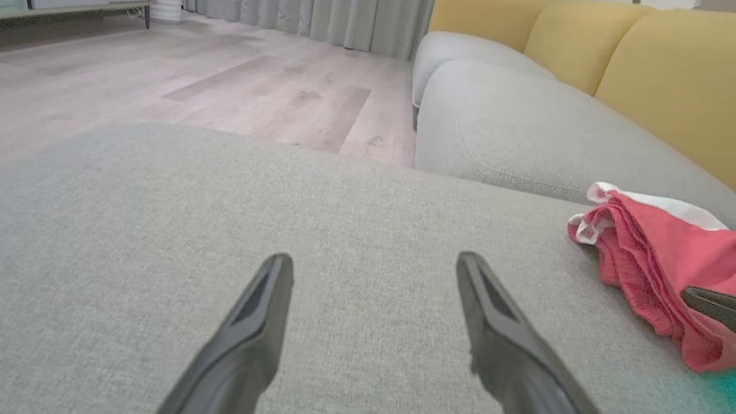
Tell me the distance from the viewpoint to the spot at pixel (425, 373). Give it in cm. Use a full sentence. The camera sees the spot at pixel (425, 373) at a depth of 20.7 centimetres.
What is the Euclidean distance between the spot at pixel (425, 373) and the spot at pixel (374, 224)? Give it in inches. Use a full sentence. distance from the spot at pixel (425, 373) to the spot at pixel (374, 224) is roughly 5.3 inches
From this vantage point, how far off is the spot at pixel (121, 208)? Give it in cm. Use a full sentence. The distance from the camera to the spot at pixel (121, 208) is 29.1 centimetres.
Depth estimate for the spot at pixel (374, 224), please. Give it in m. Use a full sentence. From the lens, the spot at pixel (374, 224) is about 0.320 metres away.
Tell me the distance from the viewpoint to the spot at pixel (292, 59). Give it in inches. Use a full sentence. From where the picture was taken, the spot at pixel (292, 59) is about 107.8 inches away.
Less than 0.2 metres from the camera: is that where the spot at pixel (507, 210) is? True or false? False
